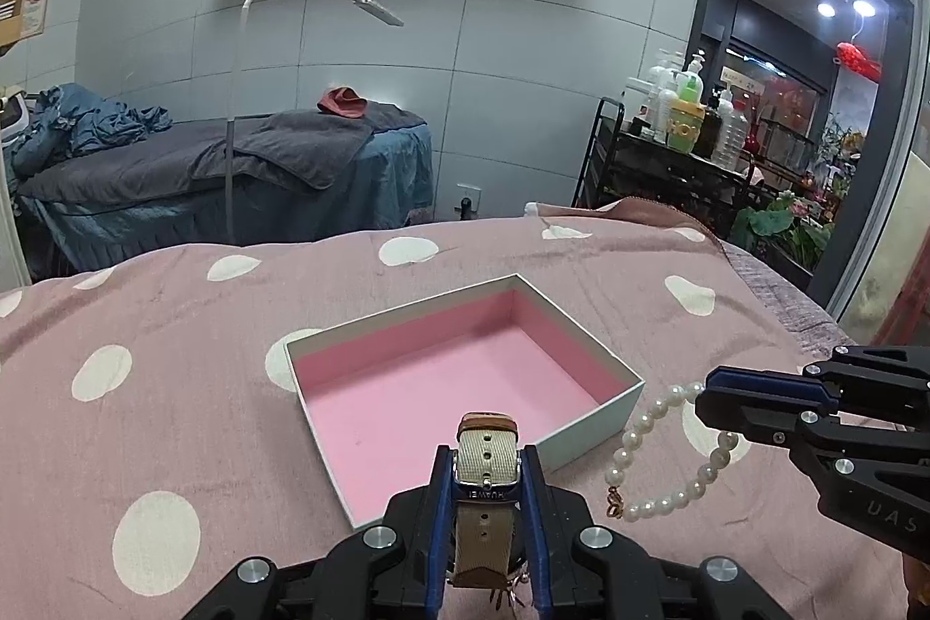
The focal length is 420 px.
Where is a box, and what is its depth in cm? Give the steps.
Position in the image: (388, 384)
Opposite edges: (314, 436), (606, 349)
Span in pixels = sqrt((606 - 314)^2 + (436 - 349)^2) = 305 px
Real span ≈ 21.2 cm
Depth = focal length * real span / span in pixels = 420 * 21.2 / 305 = 29.2 cm
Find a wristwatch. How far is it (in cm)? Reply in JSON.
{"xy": [486, 455], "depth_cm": 11.3}
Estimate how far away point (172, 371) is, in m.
0.273
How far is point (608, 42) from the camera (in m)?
1.022
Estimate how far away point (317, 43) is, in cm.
110.6
